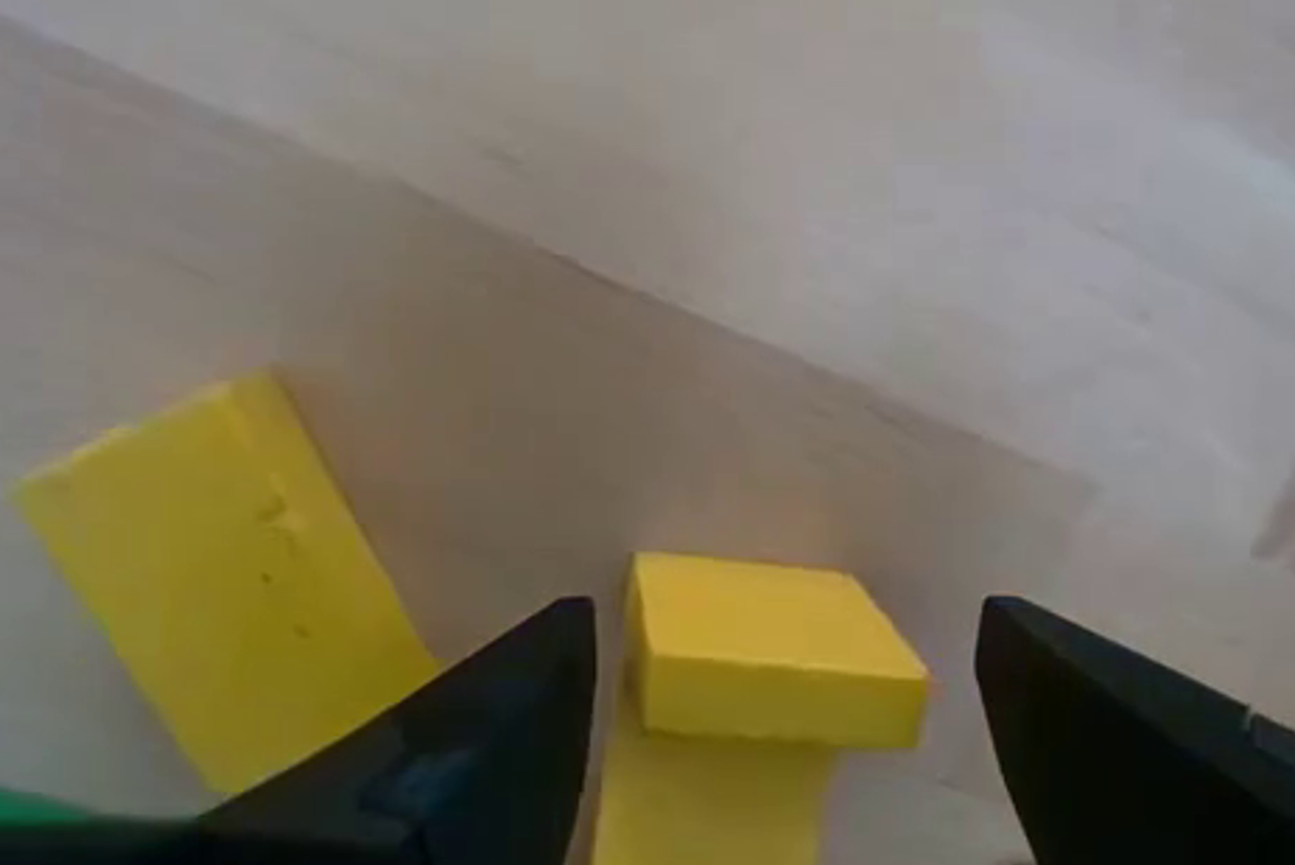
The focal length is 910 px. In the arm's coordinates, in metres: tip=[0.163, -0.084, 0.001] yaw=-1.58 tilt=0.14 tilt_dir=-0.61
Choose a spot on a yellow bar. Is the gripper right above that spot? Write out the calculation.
Yellow bar: at (767, 659)
Spot straight below the gripper: (798, 640)
Gap right in the image ≈ -0.006 m
Gap up in the image ≈ 0.005 m, after correcting for the viewing angle (in raw pixels, the point is below the landing spot)
Image right, in the arm's axes = (cos(yaw), sin(yaw)) = (cos(-1.58), sin(-1.58)) = (-0.009, -1.000)
Image up, in the arm's axes = (-sin(yaw), cos(yaw)) = (1.000, -0.009)
Move = gap right * image right + gap up * image up = -0.006 * (-0.009, -1.000) + 0.005 * (1.000, -0.009) = (0.005, 0.006) m
Target = tip + move = (0.163, -0.084) + (0.005, 0.006) = (0.168, -0.078) m
Length of the move = sqrt(0.005^2 + 0.006^2) = 0.008 m
Lined up (within 0.02 m)? 0.008 < 0.02, so yes
